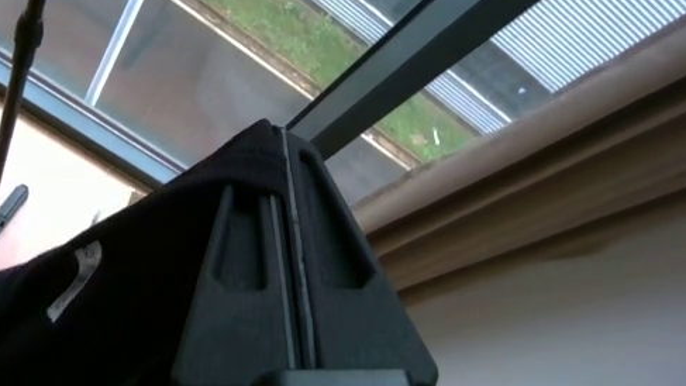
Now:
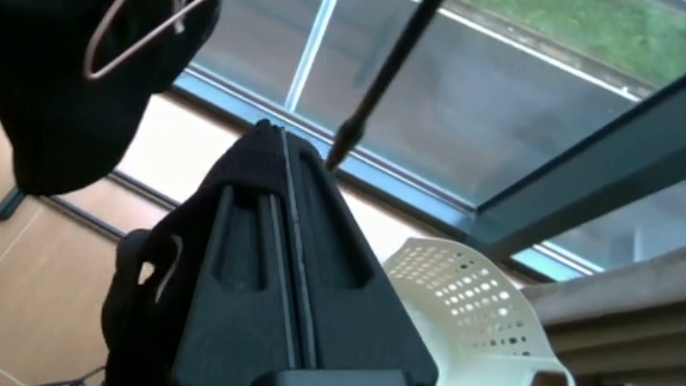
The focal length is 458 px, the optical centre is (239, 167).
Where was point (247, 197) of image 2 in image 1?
on the gripper
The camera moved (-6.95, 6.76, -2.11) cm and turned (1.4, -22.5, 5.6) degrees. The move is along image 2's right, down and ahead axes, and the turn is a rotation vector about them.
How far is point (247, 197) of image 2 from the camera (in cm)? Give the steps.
In image 1: it moves with the camera, so can't triangulate
Estimated depth ≈ 11.1 cm
